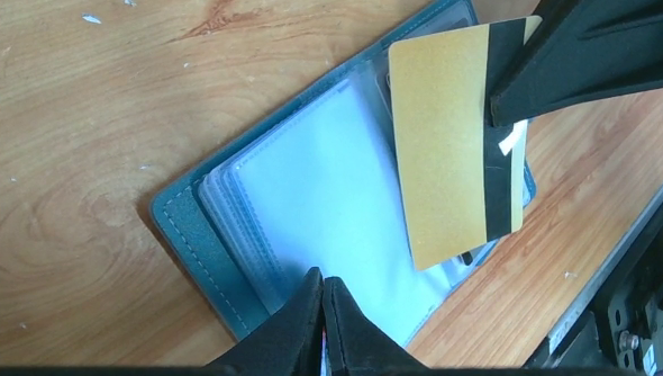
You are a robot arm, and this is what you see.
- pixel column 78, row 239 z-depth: 118 millimetres
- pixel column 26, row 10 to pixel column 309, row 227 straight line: 92 millimetres
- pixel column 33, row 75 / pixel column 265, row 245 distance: 72 millimetres
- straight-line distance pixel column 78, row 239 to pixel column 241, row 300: 47 millimetres
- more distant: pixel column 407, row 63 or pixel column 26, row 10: Pixel column 407, row 63
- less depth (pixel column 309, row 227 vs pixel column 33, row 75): Pixel column 33, row 75
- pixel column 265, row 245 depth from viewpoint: 142 millimetres
